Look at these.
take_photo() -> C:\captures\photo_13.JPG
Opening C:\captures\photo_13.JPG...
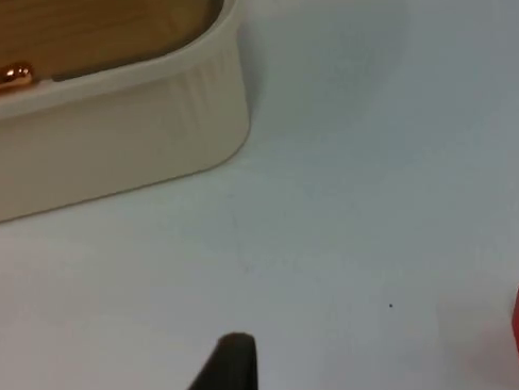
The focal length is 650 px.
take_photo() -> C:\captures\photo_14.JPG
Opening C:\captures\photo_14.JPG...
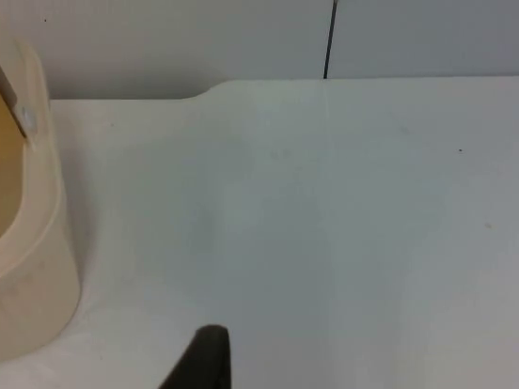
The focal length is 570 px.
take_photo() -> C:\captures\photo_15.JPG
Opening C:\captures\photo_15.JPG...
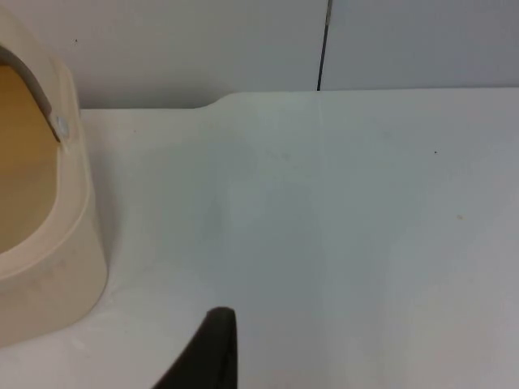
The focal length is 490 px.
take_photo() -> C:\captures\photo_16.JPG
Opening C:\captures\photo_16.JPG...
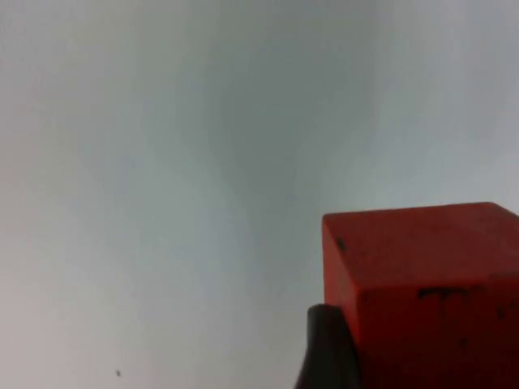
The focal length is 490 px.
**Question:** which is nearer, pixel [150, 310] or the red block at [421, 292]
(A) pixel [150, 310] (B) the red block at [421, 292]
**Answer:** B

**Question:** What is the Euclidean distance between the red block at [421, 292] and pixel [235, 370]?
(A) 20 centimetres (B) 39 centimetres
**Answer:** A

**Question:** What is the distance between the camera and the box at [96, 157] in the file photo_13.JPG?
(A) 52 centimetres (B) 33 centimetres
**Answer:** A

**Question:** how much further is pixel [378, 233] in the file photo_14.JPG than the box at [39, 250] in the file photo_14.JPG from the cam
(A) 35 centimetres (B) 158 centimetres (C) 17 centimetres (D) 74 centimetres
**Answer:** C

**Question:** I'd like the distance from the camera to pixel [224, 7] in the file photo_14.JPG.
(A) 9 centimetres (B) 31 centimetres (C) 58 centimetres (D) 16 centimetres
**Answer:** C

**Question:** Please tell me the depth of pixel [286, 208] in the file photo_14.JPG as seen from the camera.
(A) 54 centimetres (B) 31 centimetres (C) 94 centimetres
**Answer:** A

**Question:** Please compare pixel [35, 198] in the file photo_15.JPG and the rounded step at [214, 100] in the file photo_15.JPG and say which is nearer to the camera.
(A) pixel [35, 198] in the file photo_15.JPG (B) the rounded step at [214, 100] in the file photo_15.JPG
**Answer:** A

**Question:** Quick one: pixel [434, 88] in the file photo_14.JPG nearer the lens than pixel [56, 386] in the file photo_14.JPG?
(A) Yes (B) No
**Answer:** B

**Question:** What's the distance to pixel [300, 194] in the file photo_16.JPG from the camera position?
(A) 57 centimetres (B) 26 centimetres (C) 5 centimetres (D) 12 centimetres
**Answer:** B

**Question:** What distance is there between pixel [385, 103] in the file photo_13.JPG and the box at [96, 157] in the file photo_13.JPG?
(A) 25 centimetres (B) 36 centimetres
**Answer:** A

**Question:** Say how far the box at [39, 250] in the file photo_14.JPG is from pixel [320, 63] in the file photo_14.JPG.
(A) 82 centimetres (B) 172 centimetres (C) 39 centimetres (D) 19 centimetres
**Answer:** C

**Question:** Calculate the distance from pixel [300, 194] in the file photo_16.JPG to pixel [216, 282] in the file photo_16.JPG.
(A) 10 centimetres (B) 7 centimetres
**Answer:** B

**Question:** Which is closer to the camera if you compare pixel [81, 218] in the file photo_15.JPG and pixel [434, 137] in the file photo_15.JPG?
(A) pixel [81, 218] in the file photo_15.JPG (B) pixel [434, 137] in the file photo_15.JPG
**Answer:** A

